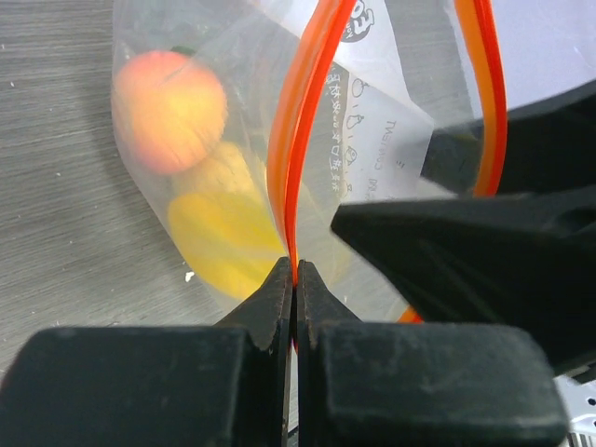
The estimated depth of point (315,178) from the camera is 0.413 m.
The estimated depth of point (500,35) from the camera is 0.575 m.
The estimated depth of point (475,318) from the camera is 0.116 m.
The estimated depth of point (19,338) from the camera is 0.261 m.
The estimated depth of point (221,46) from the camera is 0.352 m.
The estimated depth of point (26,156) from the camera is 0.269 m.
